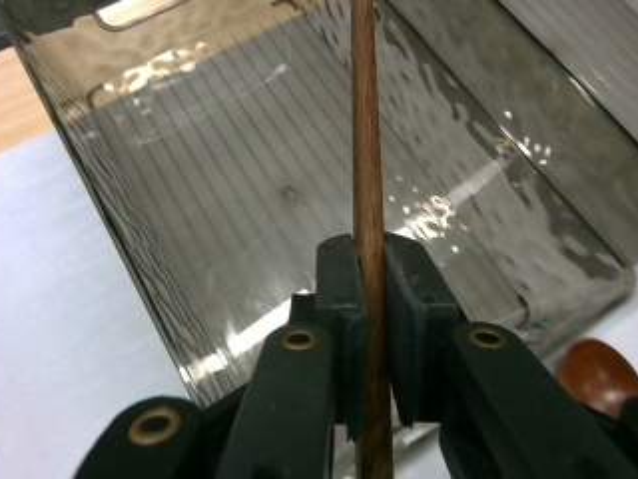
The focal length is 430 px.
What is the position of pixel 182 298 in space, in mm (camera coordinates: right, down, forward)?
(-70, 30, 225)

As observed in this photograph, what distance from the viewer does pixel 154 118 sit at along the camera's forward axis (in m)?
0.263

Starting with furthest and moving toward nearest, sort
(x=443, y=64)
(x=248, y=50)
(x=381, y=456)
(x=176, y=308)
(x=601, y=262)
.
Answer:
(x=248, y=50) → (x=176, y=308) → (x=443, y=64) → (x=601, y=262) → (x=381, y=456)

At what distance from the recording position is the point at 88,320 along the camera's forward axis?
226mm

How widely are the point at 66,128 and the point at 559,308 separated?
230 millimetres

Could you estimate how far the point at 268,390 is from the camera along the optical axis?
0.196ft

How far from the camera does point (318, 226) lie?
23.8 cm

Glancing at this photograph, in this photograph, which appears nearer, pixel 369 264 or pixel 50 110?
pixel 369 264

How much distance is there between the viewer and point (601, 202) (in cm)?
19.8

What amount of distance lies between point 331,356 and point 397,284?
0.024 m

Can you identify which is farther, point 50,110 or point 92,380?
point 92,380

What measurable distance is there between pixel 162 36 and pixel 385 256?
0.801ft

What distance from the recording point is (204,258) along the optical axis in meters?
0.233

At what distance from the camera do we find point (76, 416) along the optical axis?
0.211 m

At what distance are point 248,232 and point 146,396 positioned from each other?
0.096m

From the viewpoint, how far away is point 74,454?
0.205 m

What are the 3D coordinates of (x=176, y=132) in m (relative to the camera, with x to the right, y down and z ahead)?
(-0.085, -0.063, 0.259)

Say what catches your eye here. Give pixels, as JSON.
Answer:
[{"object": "stick", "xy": [365, 140]}]
